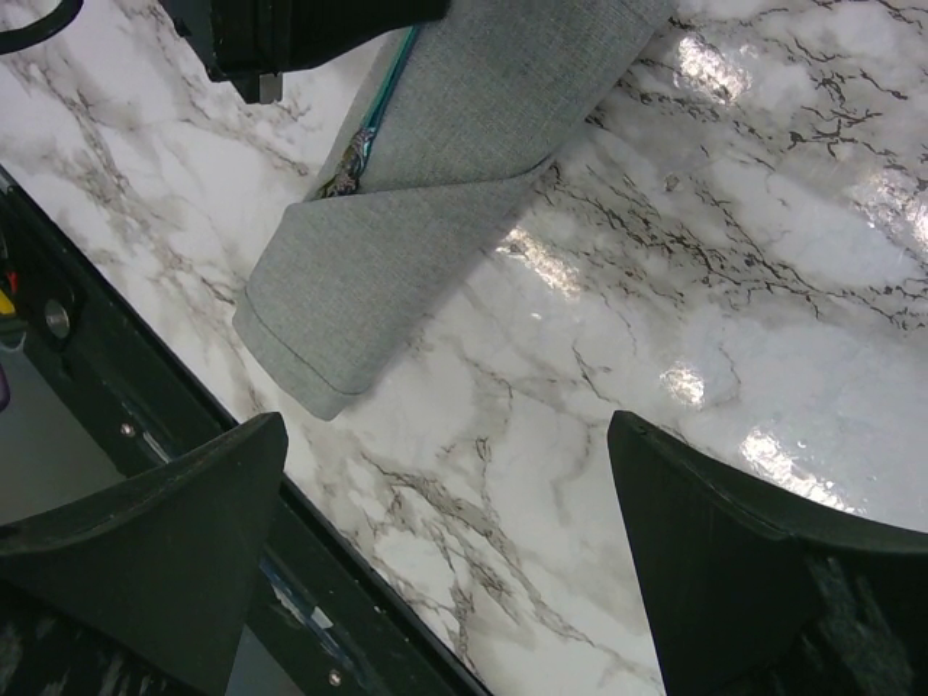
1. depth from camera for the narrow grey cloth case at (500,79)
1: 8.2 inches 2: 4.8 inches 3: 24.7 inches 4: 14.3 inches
1
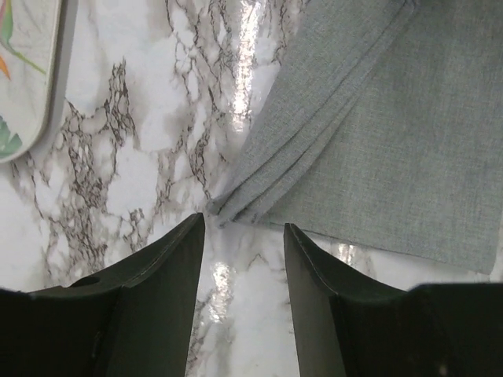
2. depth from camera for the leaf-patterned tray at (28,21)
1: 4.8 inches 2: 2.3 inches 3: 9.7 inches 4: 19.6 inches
3
